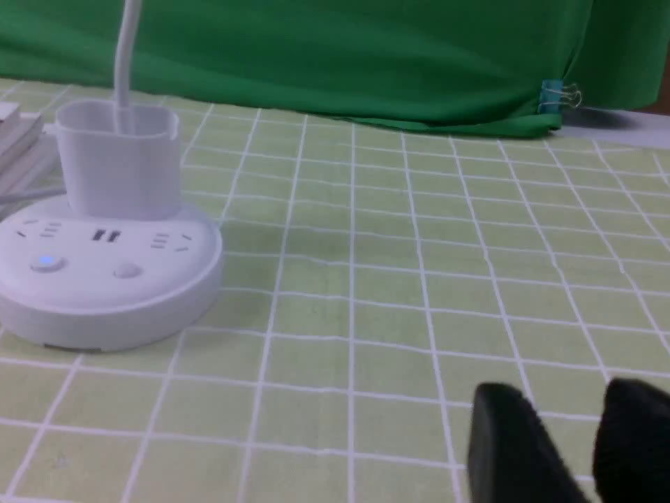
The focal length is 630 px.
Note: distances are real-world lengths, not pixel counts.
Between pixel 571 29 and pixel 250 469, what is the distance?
528 mm

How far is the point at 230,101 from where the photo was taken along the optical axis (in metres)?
0.664

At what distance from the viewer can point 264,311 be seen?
38.8 centimetres

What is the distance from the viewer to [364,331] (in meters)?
0.383

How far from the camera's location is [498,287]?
0.437m

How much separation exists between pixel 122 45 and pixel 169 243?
11.8 cm

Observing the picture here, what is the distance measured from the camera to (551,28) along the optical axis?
62.0 centimetres

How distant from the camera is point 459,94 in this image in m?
0.659

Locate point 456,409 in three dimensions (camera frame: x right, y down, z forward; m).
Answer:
(0.065, 0.085, 0.337)

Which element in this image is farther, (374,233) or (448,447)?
(374,233)

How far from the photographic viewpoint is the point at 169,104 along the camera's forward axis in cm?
64.9

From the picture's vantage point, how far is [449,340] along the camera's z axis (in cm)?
38.4

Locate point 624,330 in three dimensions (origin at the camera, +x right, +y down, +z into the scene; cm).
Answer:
(18.7, 5.1, 41.1)

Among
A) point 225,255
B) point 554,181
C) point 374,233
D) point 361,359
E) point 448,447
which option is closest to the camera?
point 448,447

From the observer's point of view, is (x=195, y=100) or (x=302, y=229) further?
(x=195, y=100)

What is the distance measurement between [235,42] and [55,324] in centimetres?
40.1

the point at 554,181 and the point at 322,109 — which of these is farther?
the point at 322,109

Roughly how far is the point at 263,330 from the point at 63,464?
13.0cm

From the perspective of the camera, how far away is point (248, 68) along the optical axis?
65.6 centimetres

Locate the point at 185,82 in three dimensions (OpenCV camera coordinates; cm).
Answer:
(-15.5, -17.6, 66.1)

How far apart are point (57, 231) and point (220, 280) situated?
3.93 inches

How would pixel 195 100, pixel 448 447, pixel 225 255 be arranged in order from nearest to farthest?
pixel 448 447
pixel 225 255
pixel 195 100

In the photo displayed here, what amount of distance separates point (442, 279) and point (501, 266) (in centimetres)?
5.1
